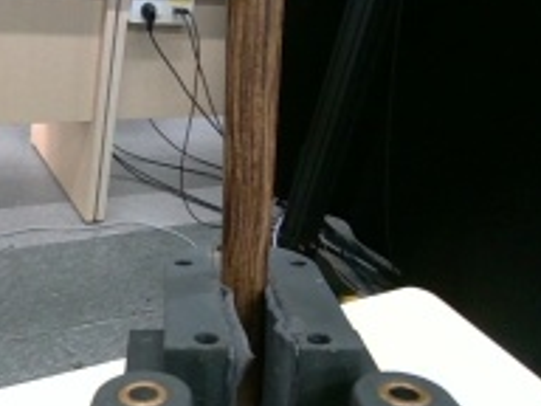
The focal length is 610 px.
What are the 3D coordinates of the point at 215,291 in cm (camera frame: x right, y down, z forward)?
(-0.9, 1.4, 9.4)

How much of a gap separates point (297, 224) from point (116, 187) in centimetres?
67.9

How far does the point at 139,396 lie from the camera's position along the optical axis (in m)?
0.07

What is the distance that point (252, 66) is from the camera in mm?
90

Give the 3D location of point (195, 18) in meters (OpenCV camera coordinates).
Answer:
(-0.200, -0.479, 1.625)

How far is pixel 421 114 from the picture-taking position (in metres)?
1.45

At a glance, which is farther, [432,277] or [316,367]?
[432,277]

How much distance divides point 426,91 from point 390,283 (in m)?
0.52

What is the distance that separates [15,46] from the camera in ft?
4.62

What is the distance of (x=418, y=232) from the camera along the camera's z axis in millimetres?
1505

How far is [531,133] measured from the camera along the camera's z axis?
4.094ft

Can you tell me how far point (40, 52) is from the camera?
1.45 metres

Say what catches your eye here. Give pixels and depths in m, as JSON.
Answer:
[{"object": "chopstick", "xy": [252, 128], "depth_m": 0.092}]

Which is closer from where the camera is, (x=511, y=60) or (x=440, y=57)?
(x=511, y=60)

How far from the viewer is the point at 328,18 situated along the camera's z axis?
146.0 centimetres

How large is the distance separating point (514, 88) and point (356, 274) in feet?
2.28

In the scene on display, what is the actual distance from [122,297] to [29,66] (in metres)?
0.62

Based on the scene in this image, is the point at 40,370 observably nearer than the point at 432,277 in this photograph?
Yes
